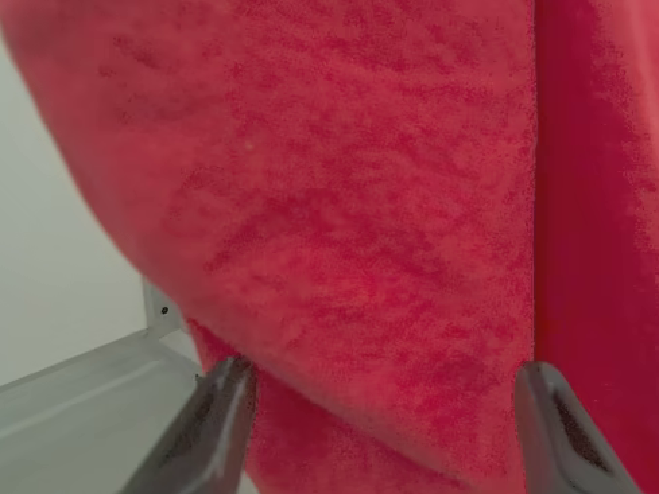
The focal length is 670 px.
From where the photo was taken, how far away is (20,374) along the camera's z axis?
0.818 m

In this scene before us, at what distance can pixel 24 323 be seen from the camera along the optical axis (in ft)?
2.654

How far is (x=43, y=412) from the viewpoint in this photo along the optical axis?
0.840m

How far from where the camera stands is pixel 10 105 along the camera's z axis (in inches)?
29.46

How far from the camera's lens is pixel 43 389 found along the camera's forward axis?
84.5 cm

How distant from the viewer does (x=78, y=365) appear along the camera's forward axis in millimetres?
877
